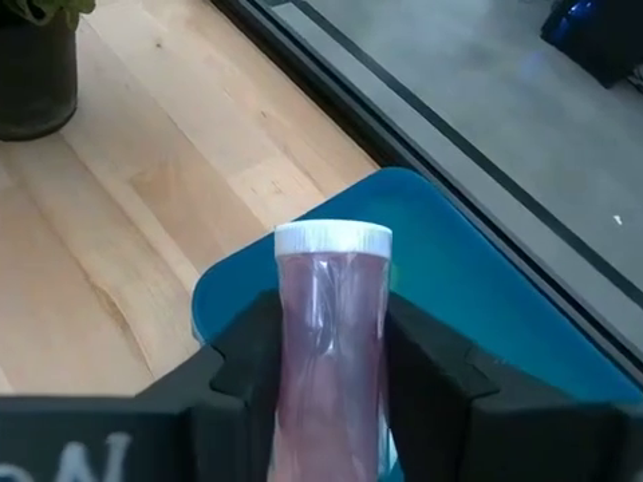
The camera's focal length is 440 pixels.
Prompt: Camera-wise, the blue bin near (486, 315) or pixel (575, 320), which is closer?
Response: the blue bin near (486, 315)

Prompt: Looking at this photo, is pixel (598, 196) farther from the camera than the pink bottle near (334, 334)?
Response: yes

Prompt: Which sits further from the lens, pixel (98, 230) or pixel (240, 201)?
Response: pixel (240, 201)

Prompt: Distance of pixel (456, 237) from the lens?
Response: 8.3 inches

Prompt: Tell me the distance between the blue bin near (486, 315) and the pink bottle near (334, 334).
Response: 6.1 inches

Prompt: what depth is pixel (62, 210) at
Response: 8.4 inches

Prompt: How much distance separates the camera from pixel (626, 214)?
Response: 69.6 inches

